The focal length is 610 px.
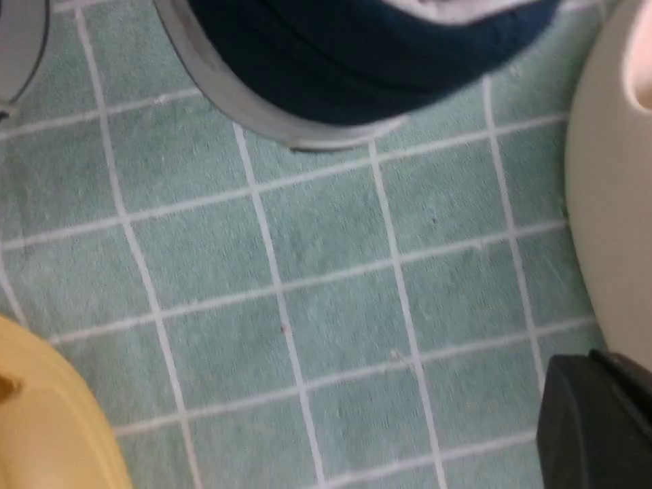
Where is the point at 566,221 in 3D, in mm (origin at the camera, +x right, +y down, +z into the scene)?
(95, -9, 239)

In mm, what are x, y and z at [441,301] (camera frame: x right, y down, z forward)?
(46, 23, 241)

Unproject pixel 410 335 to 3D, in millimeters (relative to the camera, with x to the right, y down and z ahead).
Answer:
(34, 36, 242)

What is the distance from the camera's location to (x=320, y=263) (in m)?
0.238

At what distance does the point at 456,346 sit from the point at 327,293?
56mm

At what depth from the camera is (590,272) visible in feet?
0.733

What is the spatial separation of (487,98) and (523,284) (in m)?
0.074

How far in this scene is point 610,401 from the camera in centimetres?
9.6

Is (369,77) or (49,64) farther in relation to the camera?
(49,64)

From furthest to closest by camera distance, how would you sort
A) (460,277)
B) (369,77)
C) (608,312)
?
(460,277)
(608,312)
(369,77)

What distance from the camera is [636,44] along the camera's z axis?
0.205 metres

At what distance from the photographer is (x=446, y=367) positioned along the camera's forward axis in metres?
0.243

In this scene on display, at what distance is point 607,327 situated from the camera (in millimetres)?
220

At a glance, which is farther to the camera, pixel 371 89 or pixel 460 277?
pixel 460 277

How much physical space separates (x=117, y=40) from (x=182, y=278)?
91mm

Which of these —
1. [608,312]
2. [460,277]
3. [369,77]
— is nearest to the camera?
[369,77]

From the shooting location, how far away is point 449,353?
9.56 inches

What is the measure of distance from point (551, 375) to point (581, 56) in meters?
0.165

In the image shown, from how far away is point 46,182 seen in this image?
0.768 ft

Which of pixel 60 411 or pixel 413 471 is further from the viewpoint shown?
pixel 413 471

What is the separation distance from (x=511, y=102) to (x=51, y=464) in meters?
0.209

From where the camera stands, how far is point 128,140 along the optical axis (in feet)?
0.763

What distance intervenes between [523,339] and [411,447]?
2.47 inches
